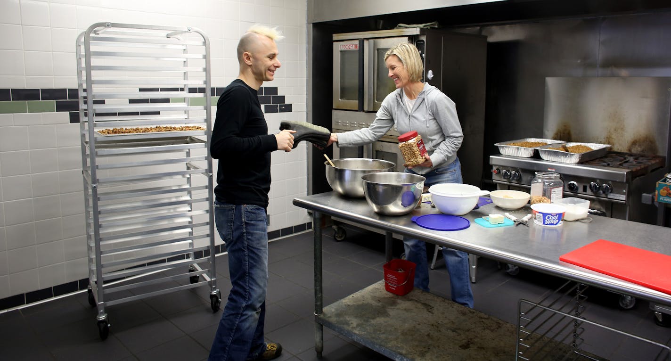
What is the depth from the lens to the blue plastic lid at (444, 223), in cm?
226.4
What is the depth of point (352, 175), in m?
2.71
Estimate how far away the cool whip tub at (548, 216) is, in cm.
221.9
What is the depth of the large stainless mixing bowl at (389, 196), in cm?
234.0
